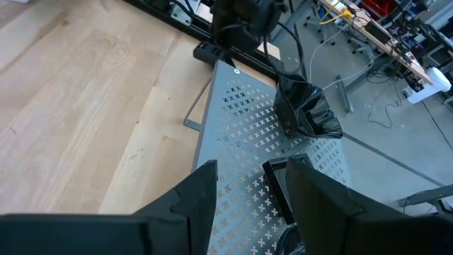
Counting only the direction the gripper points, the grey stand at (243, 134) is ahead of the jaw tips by 0.154 m.
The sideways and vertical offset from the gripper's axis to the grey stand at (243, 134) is 0.009 m to the right and 0.045 m down.
